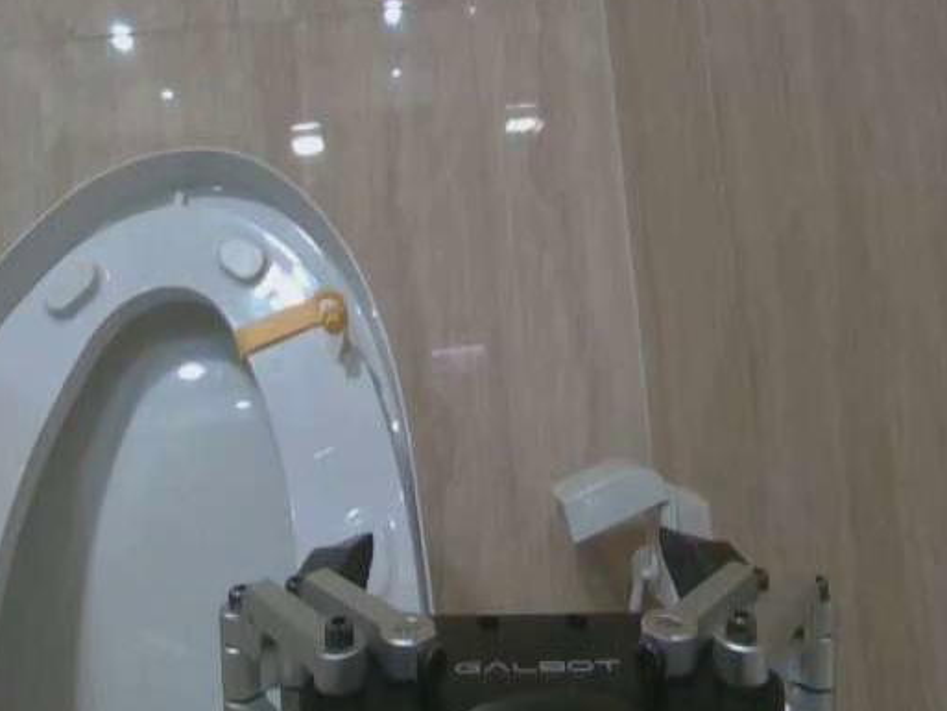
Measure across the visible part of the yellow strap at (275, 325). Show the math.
Actual span ≈ 8.6 cm
Edge pixels: (234, 336), (345, 308)
Span in the image = √((345 - 234)² + (336 - 308)²) = 114 px
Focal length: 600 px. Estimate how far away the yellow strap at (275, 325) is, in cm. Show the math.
Distance from the camera = focal length · actual span / span in the image = 600 · 8.6 / 114 = 45.3 cm
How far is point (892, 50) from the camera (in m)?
0.36
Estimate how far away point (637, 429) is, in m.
0.74
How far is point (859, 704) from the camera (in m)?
0.44
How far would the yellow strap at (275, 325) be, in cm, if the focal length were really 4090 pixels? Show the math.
Distance from the camera = focal length · actual span / span in the image = 4090 · 8.6 / 114 = 308.5 cm
